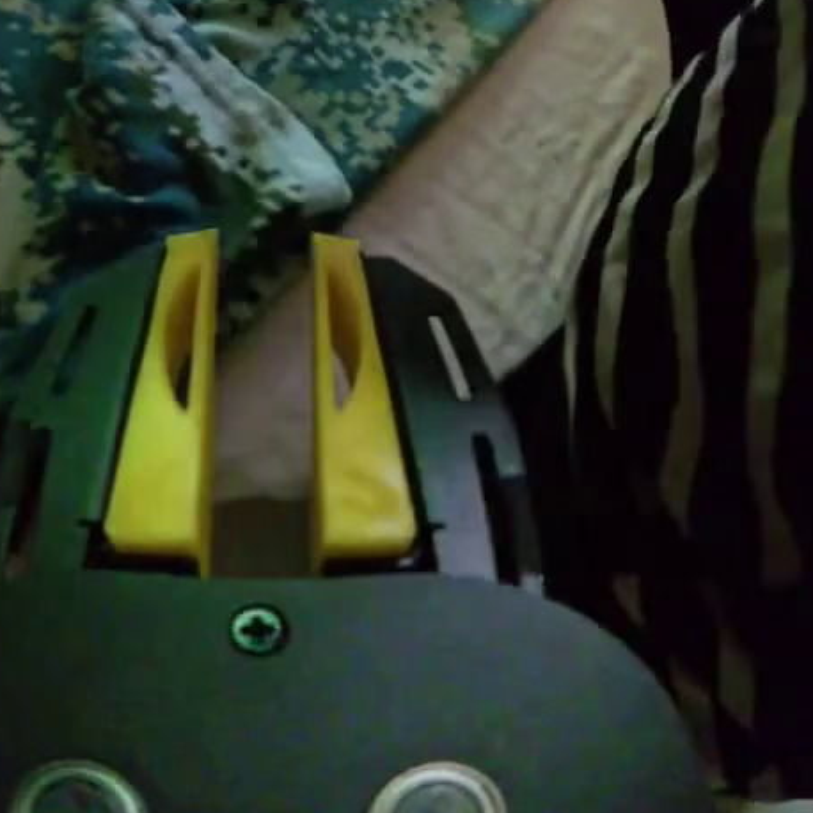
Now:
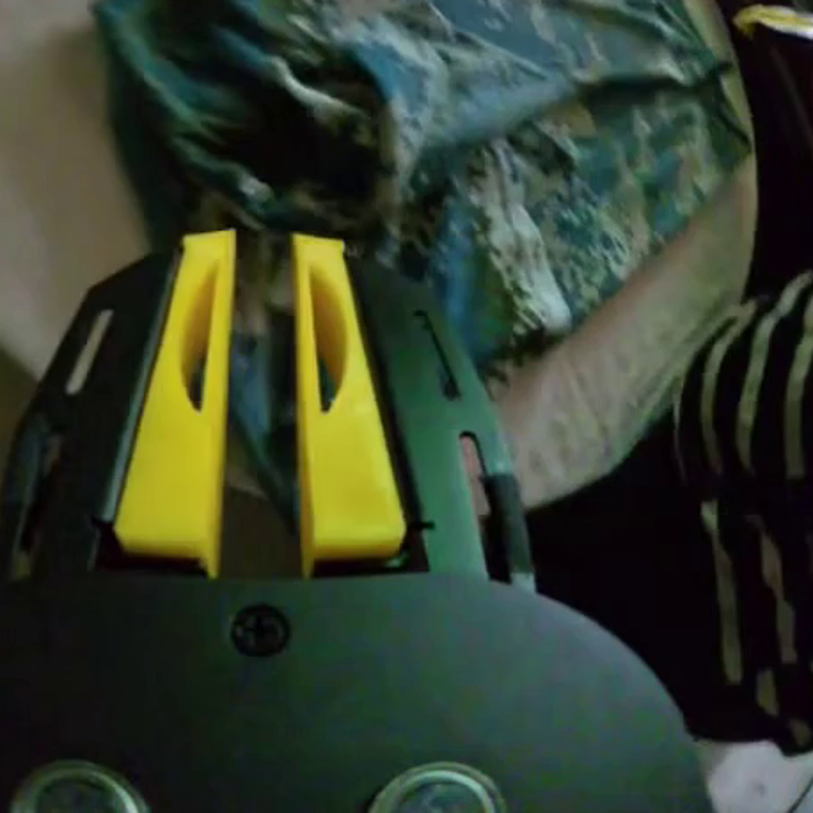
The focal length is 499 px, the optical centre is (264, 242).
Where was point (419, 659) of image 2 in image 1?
on the gripper
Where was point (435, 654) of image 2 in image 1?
on the gripper
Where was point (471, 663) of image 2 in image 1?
on the gripper
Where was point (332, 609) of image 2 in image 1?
on the gripper
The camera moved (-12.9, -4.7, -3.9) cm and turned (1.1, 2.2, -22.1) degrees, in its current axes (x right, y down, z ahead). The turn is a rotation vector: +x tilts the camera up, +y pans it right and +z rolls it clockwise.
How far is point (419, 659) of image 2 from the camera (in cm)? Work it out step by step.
Match in image 1: it moves with the camera, so can't triangulate
Estimated depth ≈ 4.2 cm
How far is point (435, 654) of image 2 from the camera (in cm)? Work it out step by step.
Match in image 1: it moves with the camera, so can't triangulate
Estimated depth ≈ 4.2 cm
